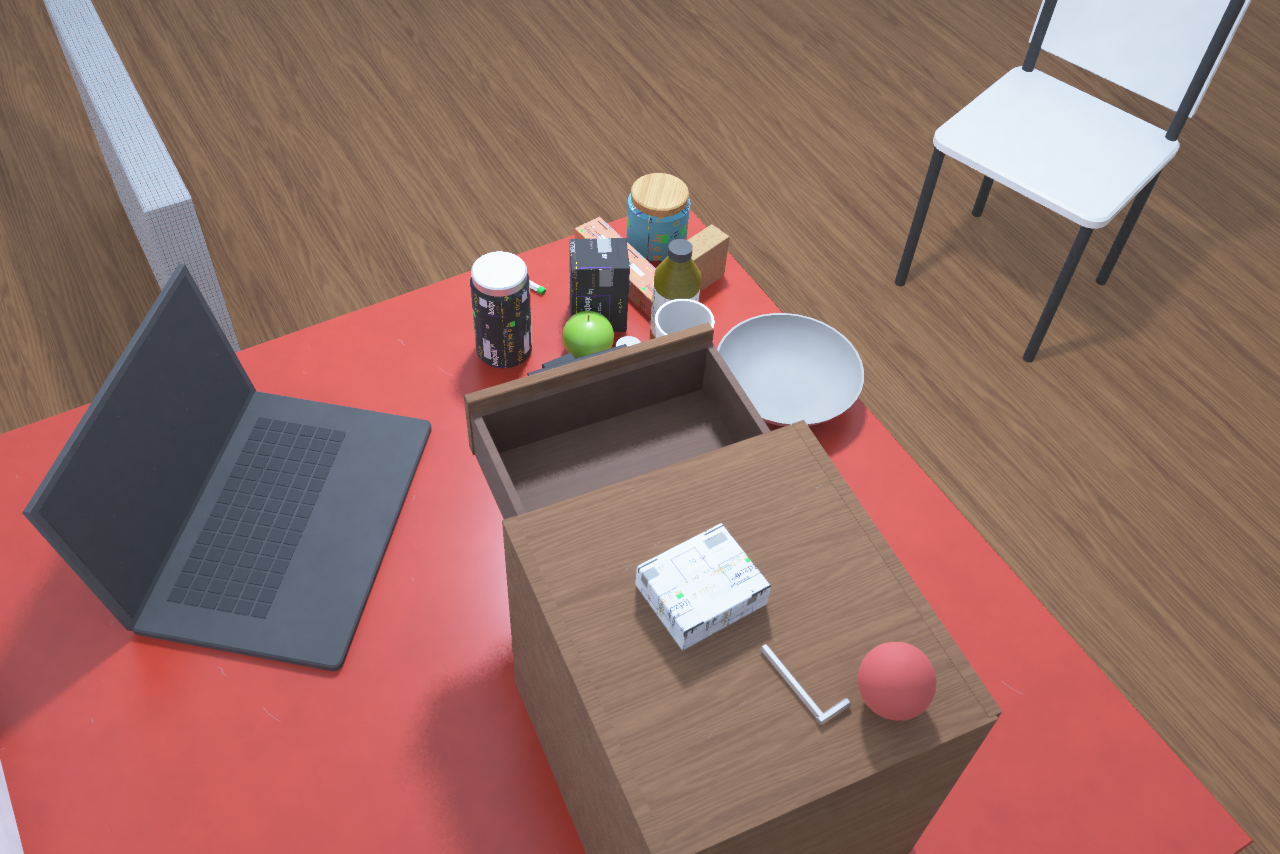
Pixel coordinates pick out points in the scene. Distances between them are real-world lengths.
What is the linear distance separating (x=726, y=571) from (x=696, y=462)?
5.40 inches

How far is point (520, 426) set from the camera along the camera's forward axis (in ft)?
3.749

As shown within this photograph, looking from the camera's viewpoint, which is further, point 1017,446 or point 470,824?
point 1017,446

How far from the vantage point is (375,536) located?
1.325m

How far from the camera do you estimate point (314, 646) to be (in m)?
1.234

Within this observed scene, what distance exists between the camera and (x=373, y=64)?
350.5cm

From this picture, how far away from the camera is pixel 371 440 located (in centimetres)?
141.1

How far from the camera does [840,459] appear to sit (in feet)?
4.729

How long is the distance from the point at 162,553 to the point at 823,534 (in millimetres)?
740

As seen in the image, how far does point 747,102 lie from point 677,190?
1.997m

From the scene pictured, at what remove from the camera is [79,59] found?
240.8 centimetres

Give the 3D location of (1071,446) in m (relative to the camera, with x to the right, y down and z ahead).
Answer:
(1.000, 0.045, 2.690)

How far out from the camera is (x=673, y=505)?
3.332ft

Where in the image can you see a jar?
[501,309]

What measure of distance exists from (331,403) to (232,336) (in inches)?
43.39

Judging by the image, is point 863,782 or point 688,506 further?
point 688,506

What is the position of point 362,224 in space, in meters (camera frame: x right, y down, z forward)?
(-0.730, -0.533, 3.055)
